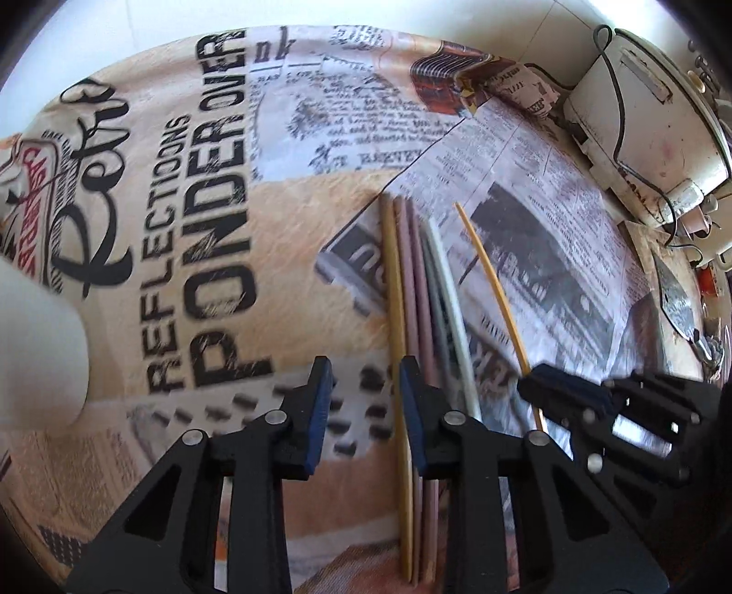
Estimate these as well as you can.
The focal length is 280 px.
Input: Estimate the camera's range to the newspaper-print tablecloth at [293, 218]. Tell me briefly.
Output: Roughly 0.150 m from the viewpoint.
Input: As seen in the photo, which lies farther from the camera: point [281, 295] or point [237, 113]? Answer in a sentence.
Output: I'd go with point [237, 113].
Input: which is nearer, point [359, 169] or point [336, 333]
Tell me briefly.
Output: Should be point [336, 333].
Input: Do you think point [379, 404] or the orange chopstick at [494, 280] is closer to the camera? Answer in a sentence.
Output: That's point [379, 404].
Input: Depth reading at point [322, 210]? Tell me briefly.
Output: About 0.155 m.
Input: How long would a straight line from point [255, 268] to the orange chopstick at [494, 280] be? Tell me briefly.
Output: Around 0.132 m, point to point.
